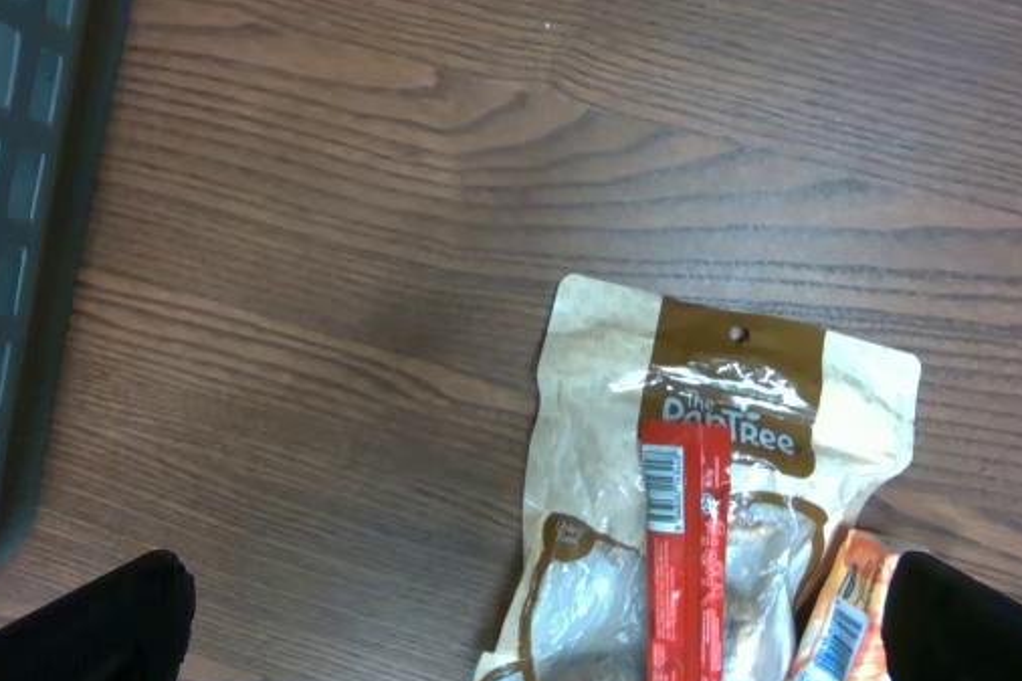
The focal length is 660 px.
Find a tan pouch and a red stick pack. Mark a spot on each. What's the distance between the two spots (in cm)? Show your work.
Tan pouch: pixel (653, 356), depth ≈ 26.5 cm
Red stick pack: pixel (683, 447), depth ≈ 24.6 cm
Difference in the image plane ≈ 3.5 cm
Depth difference = 26.5 - 24.6 = 1.9 cm
Total distance = √(difference in the image plane² + depth difference²) = √(3.5² + 1.9²) = 4.0 cm
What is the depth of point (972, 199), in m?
0.268
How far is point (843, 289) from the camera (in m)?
0.273
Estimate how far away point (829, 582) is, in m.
0.262
